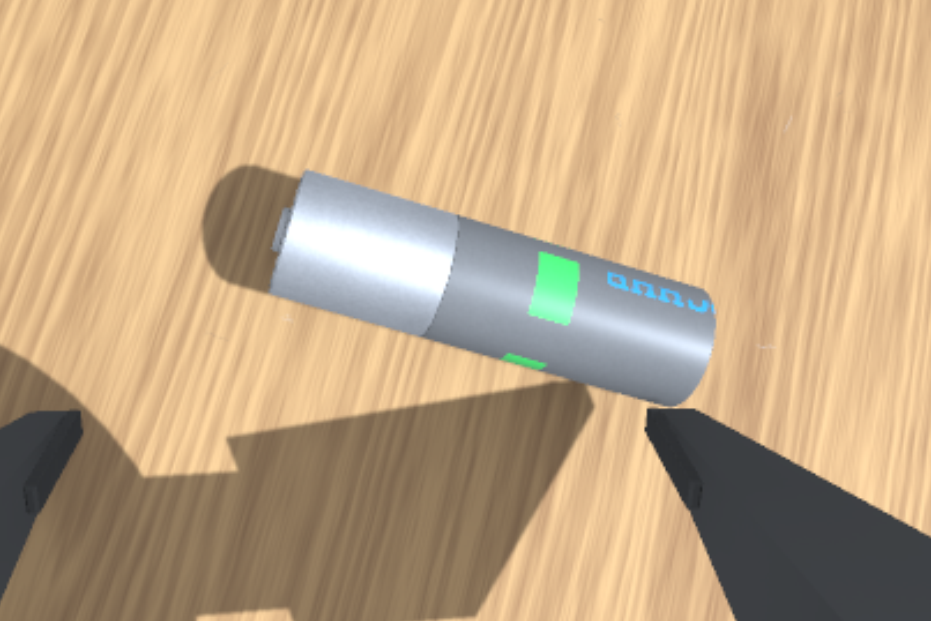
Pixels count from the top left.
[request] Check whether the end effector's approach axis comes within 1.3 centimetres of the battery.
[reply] No
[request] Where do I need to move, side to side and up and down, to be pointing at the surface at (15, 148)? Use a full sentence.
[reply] To center the surface at (15, 148) on the tool axis, the gripper moves 5.8 centimetres to the left and 3.9 centimetres up.
